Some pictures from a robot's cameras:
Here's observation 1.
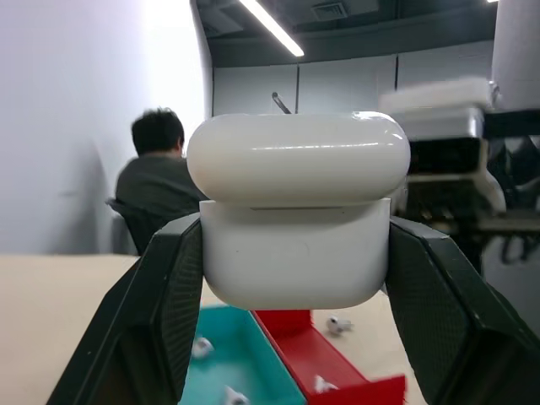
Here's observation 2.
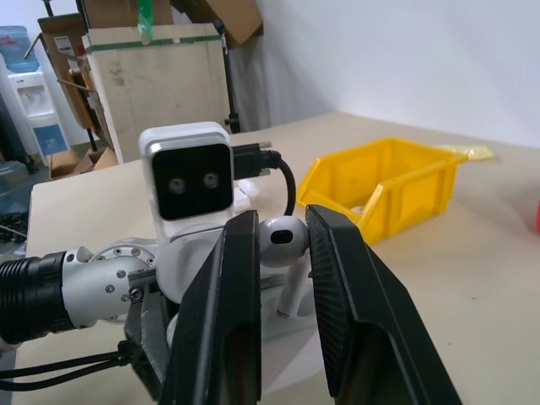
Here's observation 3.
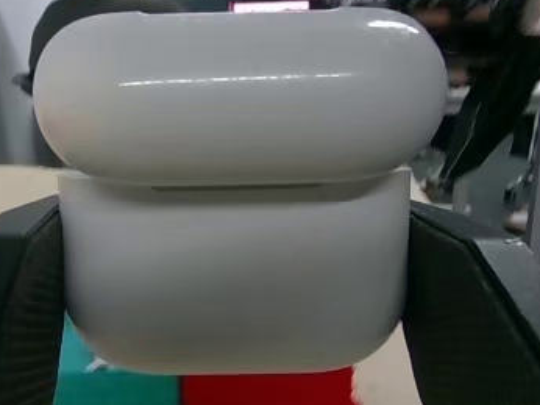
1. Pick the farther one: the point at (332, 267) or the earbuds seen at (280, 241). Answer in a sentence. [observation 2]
Of the point at (332, 267) and the earbuds seen at (280, 241), the more distant from the viewpoint is the earbuds seen at (280, 241).
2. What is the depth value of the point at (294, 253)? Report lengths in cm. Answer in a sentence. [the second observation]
The camera sees the point at (294, 253) at a depth of 9.6 centimetres.
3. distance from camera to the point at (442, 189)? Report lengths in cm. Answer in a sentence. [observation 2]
The point at (442, 189) lies at roughly 38.6 centimetres from the camera.
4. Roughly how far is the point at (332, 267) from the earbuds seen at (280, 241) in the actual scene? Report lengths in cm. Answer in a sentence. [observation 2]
The distance of the point at (332, 267) from the earbuds seen at (280, 241) is about 2.7 centimetres.
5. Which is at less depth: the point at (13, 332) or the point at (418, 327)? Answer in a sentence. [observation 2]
In the depth comparison of the point at (13, 332) and the point at (418, 327), the closer one is the point at (418, 327).
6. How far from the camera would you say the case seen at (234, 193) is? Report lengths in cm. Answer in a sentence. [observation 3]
The case seen at (234, 193) sits 8.4 centimetres from the camera.
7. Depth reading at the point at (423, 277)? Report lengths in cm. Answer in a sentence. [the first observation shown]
From where the picture was taken, the point at (423, 277) is about 7.1 centimetres away.
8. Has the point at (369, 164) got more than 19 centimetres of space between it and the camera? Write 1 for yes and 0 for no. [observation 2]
1
